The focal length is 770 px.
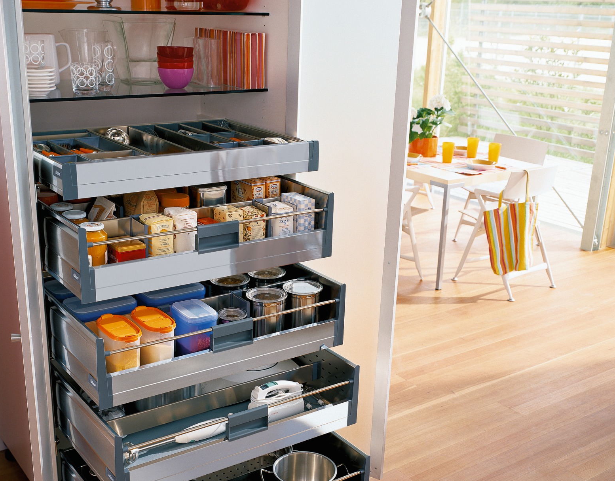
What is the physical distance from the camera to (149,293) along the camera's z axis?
2.05 m

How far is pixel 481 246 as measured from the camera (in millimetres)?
5440

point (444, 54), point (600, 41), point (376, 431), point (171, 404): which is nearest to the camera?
point (171, 404)

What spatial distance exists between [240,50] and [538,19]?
425cm

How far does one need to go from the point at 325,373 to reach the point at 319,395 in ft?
0.30

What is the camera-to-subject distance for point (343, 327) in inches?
91.3

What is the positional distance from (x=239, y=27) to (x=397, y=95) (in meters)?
0.53

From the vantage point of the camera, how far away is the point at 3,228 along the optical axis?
6.85 ft

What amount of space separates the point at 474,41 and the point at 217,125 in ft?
14.9

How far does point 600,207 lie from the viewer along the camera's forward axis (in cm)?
541

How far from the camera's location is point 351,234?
2411 millimetres

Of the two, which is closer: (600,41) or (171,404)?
(171,404)

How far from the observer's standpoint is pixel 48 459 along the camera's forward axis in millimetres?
1957

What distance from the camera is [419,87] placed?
7.09 metres

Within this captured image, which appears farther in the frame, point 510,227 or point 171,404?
point 510,227

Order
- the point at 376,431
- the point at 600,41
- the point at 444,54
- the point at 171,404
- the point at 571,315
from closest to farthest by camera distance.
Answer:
the point at 171,404 < the point at 376,431 < the point at 571,315 < the point at 600,41 < the point at 444,54

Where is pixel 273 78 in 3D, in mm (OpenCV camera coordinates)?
(-99, -472, 2280)

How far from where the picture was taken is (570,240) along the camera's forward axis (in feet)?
18.7

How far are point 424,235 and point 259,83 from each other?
3.42 metres

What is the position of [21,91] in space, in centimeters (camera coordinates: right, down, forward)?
(-61, -31, 166)

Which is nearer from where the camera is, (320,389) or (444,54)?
(320,389)

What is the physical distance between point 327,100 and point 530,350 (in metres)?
2.07

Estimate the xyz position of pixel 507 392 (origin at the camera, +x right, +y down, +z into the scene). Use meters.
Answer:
(0.87, 0.67, 3.33)
